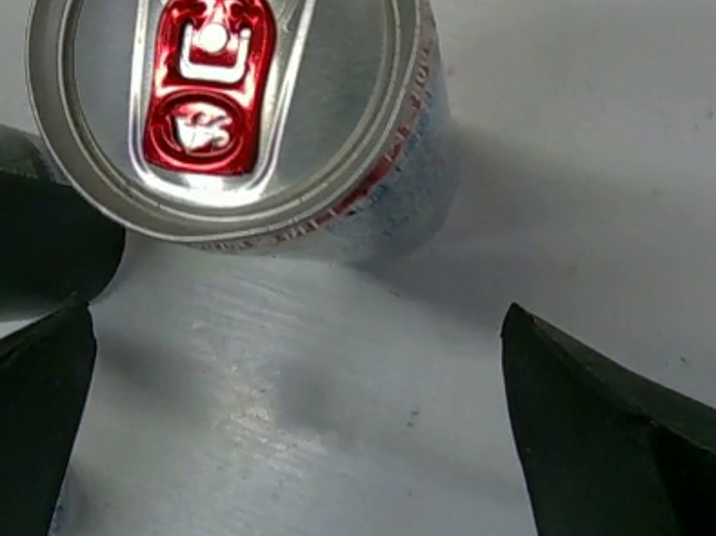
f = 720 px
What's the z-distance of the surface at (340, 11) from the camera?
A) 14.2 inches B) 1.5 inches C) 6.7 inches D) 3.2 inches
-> D
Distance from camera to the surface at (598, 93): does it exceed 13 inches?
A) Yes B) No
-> B
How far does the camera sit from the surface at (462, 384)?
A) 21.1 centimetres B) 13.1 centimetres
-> A
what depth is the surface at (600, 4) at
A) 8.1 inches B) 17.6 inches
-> A
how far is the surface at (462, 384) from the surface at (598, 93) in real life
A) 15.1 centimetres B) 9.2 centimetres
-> B
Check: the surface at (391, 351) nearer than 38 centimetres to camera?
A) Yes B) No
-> A
